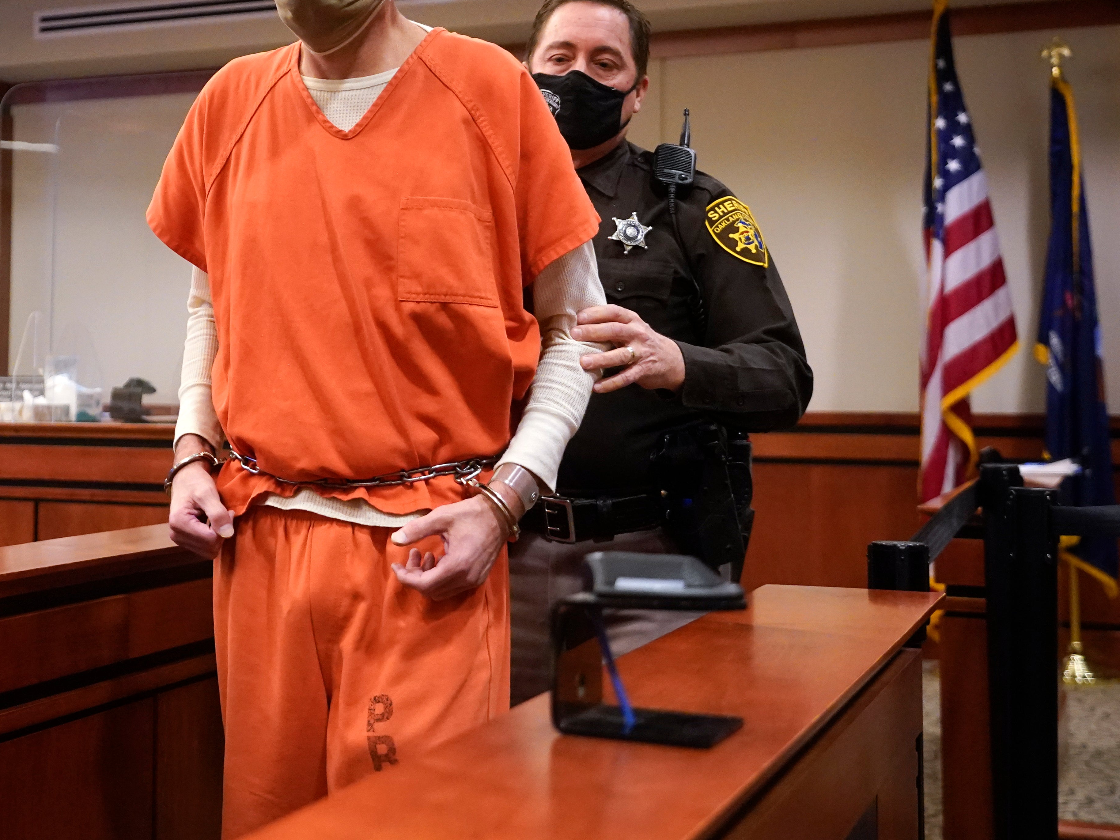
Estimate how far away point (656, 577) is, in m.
0.959
